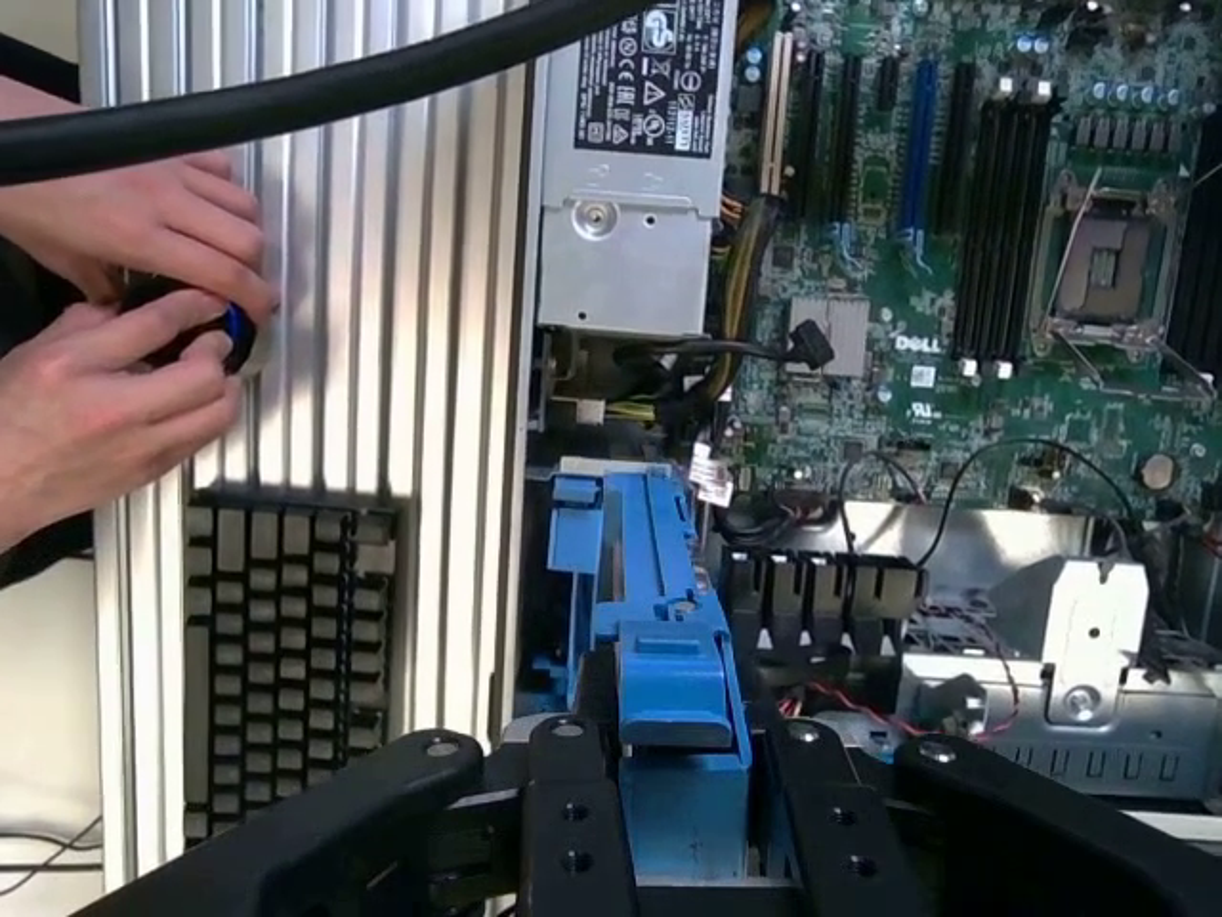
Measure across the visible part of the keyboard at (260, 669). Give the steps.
Physical span ~ 12.0 cm
Endpoints: (186, 669), (388, 669)
Span in the image = 388 - 186 = 202 px
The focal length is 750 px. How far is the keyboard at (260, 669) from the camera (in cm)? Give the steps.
Depth = focal length * physical span / span in the image = 750 * 12.0 / 202 = 44.6 cm
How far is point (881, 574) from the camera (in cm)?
37.3
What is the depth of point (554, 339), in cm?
31.3
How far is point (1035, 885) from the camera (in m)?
0.089
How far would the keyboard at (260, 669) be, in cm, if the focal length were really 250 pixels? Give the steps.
Depth = focal length * physical span / span in the image = 250 * 12.0 / 202 = 14.9 cm
